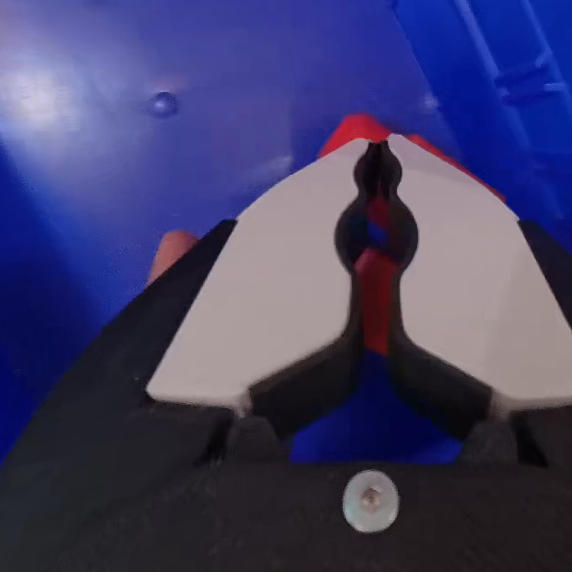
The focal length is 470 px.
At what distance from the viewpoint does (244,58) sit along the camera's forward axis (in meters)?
0.163

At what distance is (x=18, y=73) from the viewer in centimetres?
17.2

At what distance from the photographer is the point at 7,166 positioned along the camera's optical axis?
18.2 centimetres

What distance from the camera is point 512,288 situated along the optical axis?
0.252ft

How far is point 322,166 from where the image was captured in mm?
111

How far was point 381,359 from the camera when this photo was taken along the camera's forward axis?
0.633 ft

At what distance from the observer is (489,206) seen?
0.092 m

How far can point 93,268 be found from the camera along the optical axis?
19.1 cm

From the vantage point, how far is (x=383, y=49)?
157 mm

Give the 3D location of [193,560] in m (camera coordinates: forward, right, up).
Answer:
(0.055, -0.008, -0.026)

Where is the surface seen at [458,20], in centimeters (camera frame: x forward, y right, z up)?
(11.4, 4.9, 7.5)
